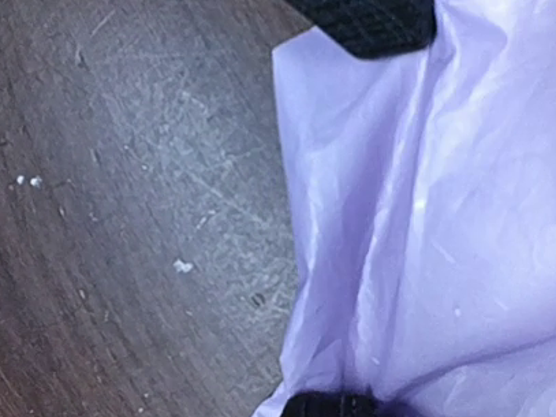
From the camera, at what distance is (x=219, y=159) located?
0.098m

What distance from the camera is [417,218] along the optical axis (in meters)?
0.081

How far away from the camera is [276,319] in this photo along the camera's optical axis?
3.98 inches

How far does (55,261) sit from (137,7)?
2.80 inches

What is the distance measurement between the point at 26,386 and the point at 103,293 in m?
0.060

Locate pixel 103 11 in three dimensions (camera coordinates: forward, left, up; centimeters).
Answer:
(10.1, 4.4, 4.7)

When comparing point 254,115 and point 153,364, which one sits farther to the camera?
point 153,364

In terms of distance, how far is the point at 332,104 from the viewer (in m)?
0.084

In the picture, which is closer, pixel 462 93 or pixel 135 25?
pixel 462 93

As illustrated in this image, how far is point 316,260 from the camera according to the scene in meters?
0.089

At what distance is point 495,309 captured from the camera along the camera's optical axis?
0.078 metres

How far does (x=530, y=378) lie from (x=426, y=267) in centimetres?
3.3

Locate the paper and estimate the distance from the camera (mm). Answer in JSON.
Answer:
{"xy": [533, 183], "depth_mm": 75}

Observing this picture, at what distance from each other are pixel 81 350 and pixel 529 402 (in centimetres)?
11.7

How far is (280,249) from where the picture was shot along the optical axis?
0.098m

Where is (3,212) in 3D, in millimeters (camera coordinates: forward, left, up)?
(124, 83, -3)

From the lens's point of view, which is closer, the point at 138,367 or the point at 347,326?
the point at 347,326

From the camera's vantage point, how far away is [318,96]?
0.085 metres
